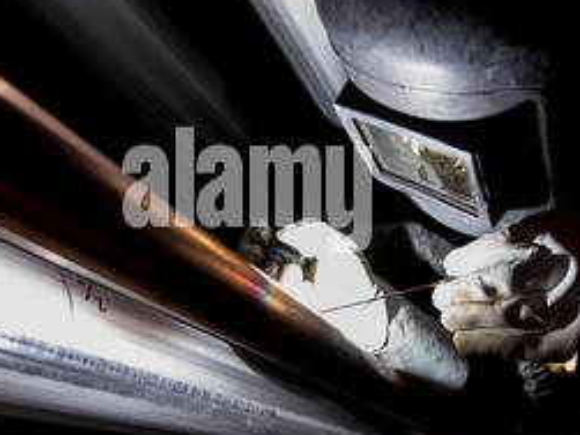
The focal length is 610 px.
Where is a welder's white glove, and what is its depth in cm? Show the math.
Location: (366, 320)
Endpoints: (276, 232), (463, 382)
Span in pixels = √((463 - 276)² + (382 - 232)²) = 240 px
Actual span ≈ 28.0 cm
Distance from the camera = focal length × actual span / span in pixels = 610 × 28.0 / 240 = 71.2 cm
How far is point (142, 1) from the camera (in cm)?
67.1
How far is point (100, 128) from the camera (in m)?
0.721
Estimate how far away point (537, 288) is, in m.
0.503
